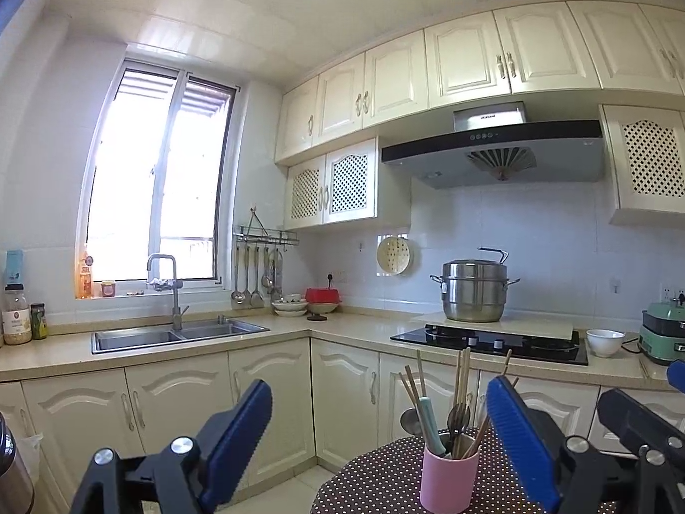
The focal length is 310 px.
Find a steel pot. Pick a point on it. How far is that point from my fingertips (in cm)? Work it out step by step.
Where the fingertips would meet: pixel (376, 379), depth ≈ 13.1 cm
Steel pot: pixel (475, 290), depth ≈ 110.6 cm
Ahead = object depth - fingertip depth = 110.6 - 13.1 = 97.5 cm
Right of the fingertips ≈ 36.6 cm
Down from the fingertips ≈ -6.8 cm
Distance = sqrt(ahead^2 + right^2 + down^2) = sqrt(97.5^2 + 36.6^2 + (-6.8)^2) = 104.4 cm
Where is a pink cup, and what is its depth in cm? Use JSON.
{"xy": [449, 480], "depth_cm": 34.6}
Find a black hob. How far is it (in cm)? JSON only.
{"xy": [490, 342], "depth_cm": 103.6}
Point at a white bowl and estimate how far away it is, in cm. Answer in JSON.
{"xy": [605, 342], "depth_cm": 78.9}
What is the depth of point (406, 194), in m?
1.596
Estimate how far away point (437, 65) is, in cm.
102.7
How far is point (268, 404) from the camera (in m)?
0.106
